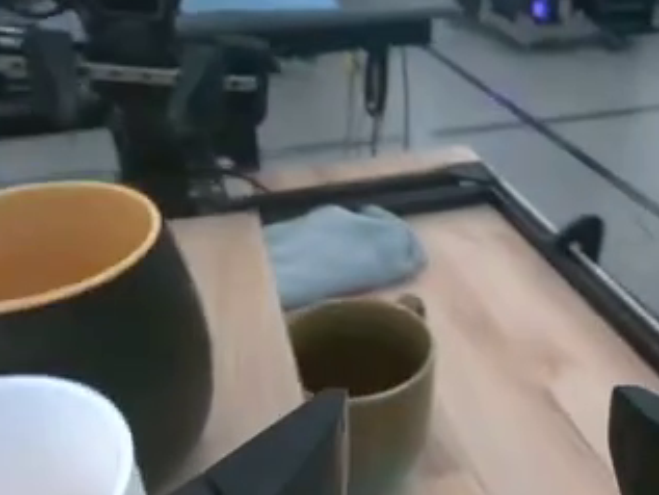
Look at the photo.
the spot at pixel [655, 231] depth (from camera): 249 cm
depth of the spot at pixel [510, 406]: 51 cm
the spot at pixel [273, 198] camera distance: 81 cm
